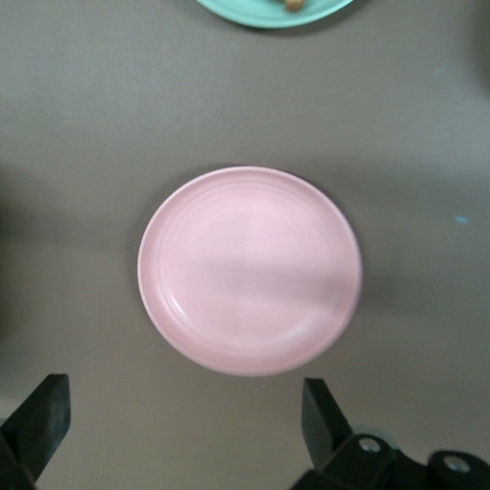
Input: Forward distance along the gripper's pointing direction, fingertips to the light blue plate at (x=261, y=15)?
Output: 6.5 in ahead.
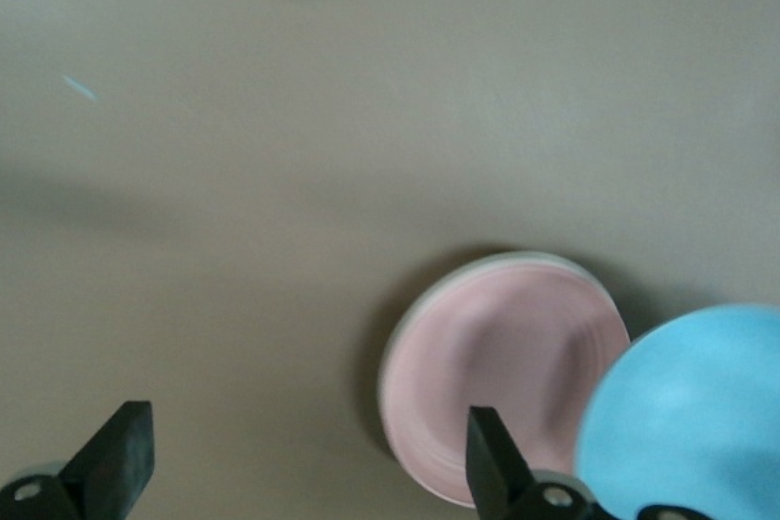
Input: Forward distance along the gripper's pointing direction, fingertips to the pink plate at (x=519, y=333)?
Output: 9.0 in ahead.
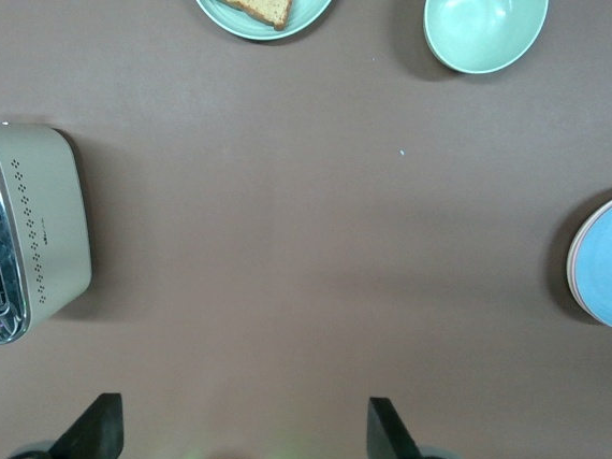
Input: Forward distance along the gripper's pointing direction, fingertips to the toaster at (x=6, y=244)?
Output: 11.5 in ahead.
